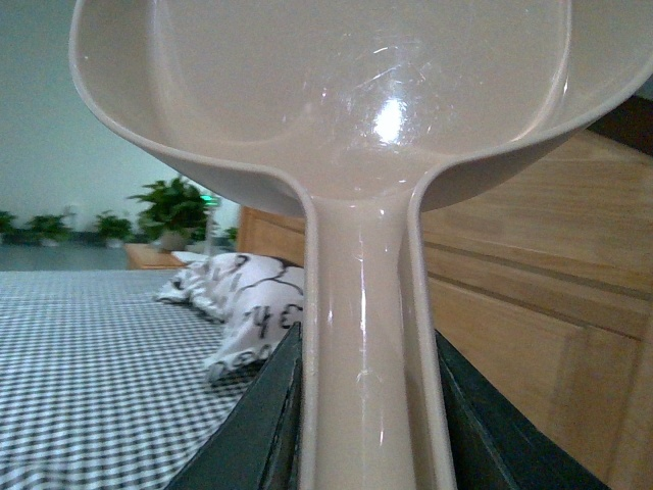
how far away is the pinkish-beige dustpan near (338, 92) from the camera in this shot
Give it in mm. 173
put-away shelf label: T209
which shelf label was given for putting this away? the shelf label is T209.
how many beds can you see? there's one bed.
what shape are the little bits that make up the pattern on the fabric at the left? they're small squares, like a checked pattern.
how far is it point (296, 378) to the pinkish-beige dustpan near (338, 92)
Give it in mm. 132
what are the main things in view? glossy beige object, bed, patterned pillow, wooden headboard, potted plants
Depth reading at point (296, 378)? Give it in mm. 81
